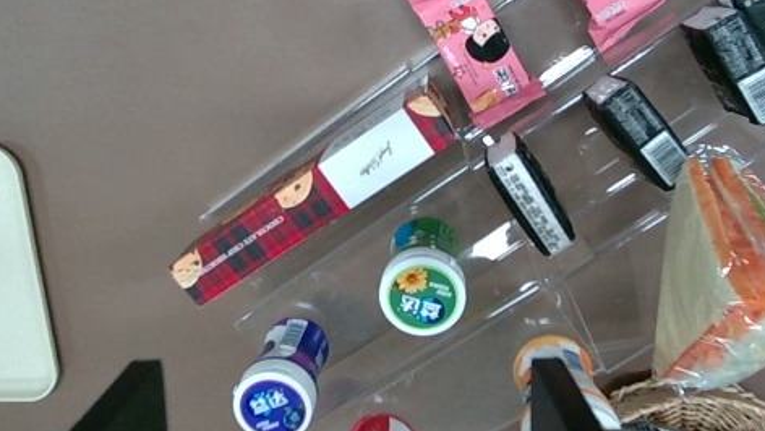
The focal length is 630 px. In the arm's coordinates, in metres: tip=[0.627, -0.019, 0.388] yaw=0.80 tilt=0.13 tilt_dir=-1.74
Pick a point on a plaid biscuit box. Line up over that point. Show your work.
Plaid biscuit box: at (311, 195)
Where the gripper would land: (424, 144)
Gap right in the picture: about -0.081 m
Gap up in the picture: about -0.037 m
Picture right, in the arm's axes = (cos(yaw), sin(yaw)) = (cos(0.80), sin(0.80)) = (0.697, 0.717)
Picture up, in the arm's axes = (-sin(yaw), cos(yaw)) = (-0.717, 0.697)
Move = gap right * picture right + gap up * picture up = -0.081 * (0.697, 0.717) + (-0.037) * (-0.717, 0.697) = (-0.030, -0.084) m
New position = tip + move = (0.627, -0.019) + (-0.030, -0.084) = (0.597, -0.103) m
Length of the move = sqrt((-0.030)^2 + (-0.084)^2) = 0.089 m
Lined up to begin with (within 0.02 m)? 0.089 >= 0.02, so no
